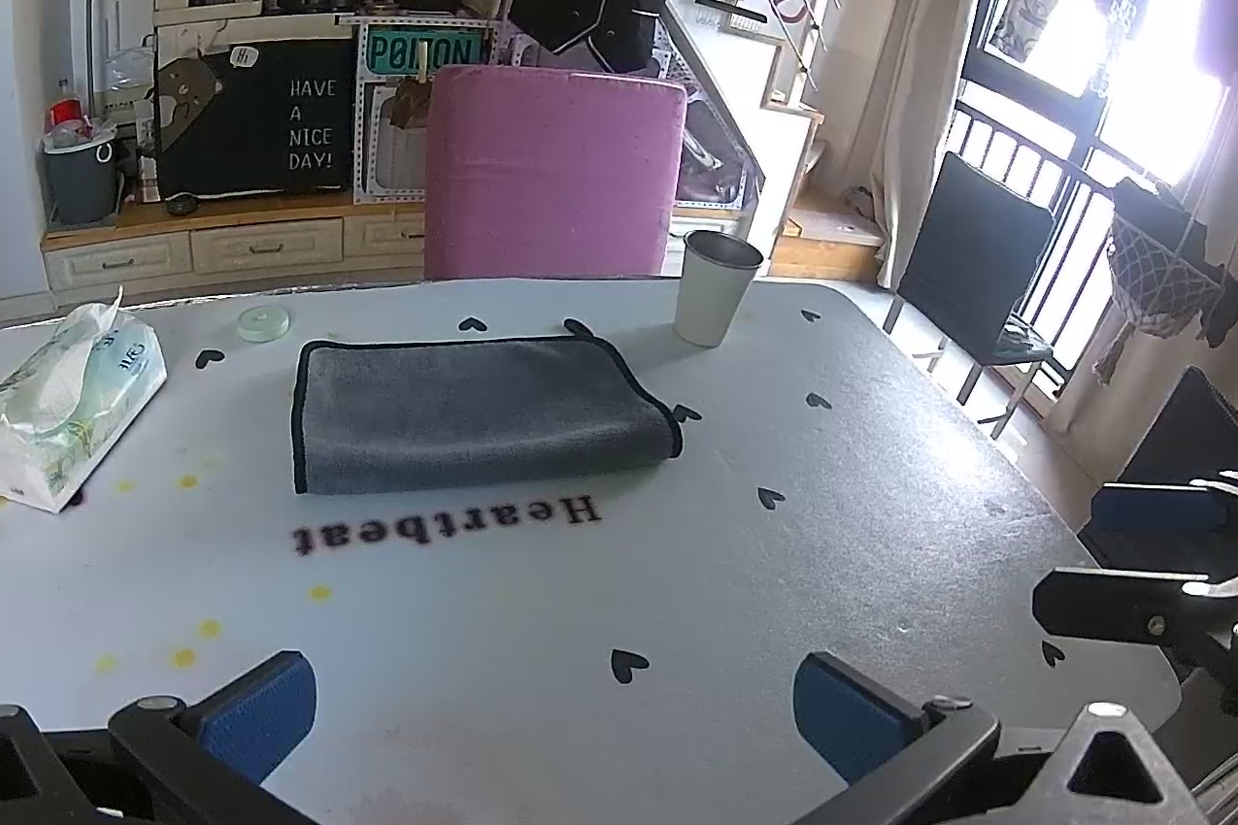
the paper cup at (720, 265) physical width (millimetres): 65
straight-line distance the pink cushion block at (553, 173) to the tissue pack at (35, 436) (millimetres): 1775
